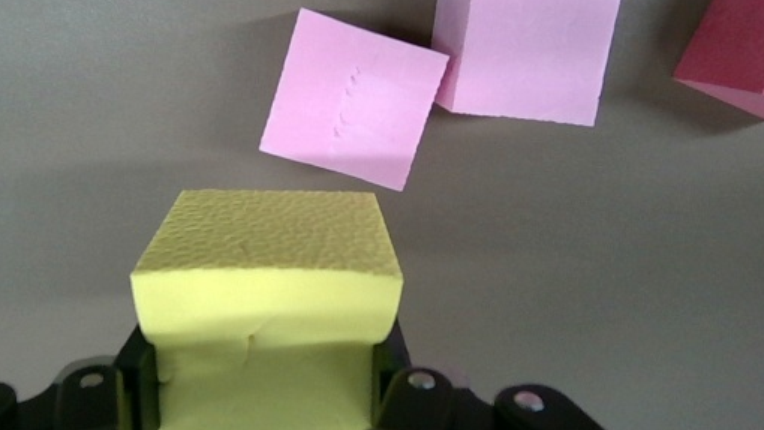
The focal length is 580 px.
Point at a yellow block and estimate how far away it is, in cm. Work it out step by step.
Location: (267, 289)
Edges: (149, 337), (384, 337)
Size in the image = 384 - 149 = 235 px
Actual size ≈ 5.4 cm
Distance = focal length · actual size / size in the image = 580 · 5.4 / 235 = 13.3 cm
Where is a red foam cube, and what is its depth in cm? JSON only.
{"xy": [733, 56], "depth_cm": 26.2}
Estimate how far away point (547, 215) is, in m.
0.310
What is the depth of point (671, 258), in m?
0.315
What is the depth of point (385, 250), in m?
0.143
